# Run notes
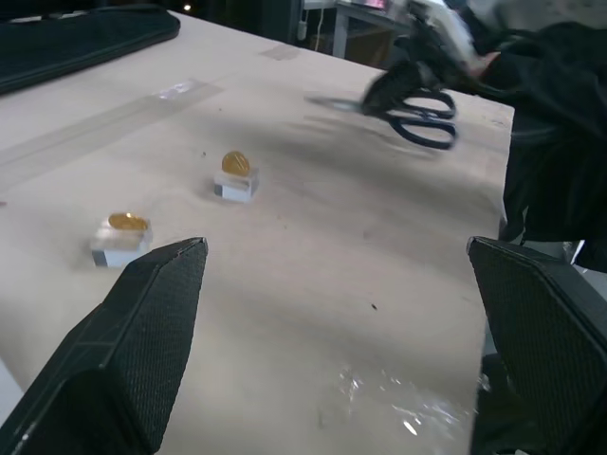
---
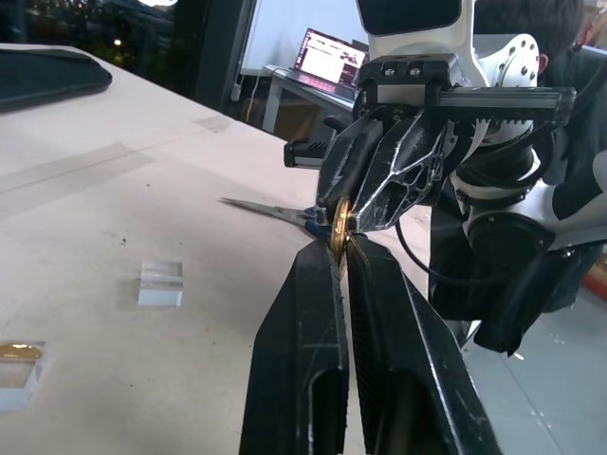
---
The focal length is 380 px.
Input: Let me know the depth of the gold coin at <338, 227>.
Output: 9.6 centimeters
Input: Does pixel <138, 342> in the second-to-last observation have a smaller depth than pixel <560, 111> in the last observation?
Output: Yes
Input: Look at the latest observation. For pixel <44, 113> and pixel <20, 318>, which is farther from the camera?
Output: Pixel <44, 113>
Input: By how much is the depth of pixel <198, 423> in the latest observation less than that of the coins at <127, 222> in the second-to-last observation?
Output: 3.3 centimeters
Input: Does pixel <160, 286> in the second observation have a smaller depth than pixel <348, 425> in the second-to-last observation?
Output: No
